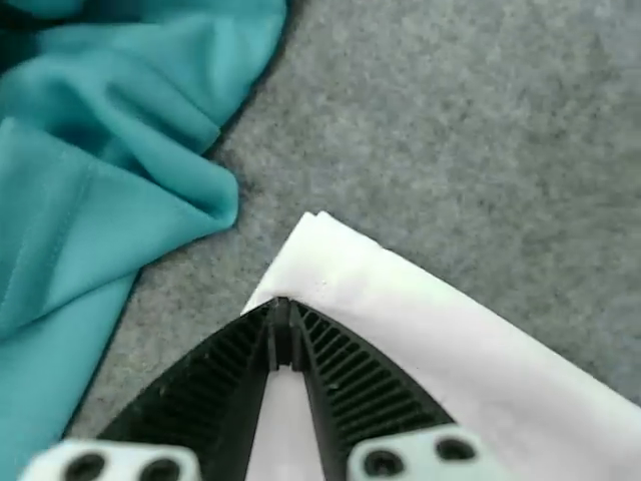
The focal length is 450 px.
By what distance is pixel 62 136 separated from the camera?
10.7 cm

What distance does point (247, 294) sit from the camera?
0.13m

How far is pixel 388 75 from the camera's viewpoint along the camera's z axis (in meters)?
0.12

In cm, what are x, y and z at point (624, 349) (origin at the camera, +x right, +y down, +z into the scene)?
(8.9, 3.2, 12.9)

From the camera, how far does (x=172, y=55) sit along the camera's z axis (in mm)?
108

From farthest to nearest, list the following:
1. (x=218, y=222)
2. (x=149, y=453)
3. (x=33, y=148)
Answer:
(x=218, y=222) > (x=33, y=148) > (x=149, y=453)

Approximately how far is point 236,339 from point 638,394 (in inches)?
4.51

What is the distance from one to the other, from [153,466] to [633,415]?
0.12 metres

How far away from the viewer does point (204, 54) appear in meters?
0.11

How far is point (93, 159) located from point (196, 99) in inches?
1.12

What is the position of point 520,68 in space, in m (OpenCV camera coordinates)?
(0.058, -0.046, 0.126)

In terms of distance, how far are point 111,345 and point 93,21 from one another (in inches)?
3.23

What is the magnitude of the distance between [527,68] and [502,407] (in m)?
0.09

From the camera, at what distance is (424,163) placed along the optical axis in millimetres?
126

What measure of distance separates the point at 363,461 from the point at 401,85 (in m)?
0.10

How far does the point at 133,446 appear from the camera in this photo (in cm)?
7.5

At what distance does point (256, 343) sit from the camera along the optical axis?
10.8cm

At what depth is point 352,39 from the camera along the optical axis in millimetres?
125

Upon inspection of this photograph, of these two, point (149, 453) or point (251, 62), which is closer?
point (149, 453)

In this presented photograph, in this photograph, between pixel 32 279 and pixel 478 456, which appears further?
pixel 32 279

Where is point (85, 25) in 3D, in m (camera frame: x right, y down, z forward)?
(-0.051, -0.048, 0.104)

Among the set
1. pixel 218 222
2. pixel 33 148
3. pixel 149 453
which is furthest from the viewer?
pixel 218 222

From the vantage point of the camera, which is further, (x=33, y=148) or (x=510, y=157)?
(x=510, y=157)
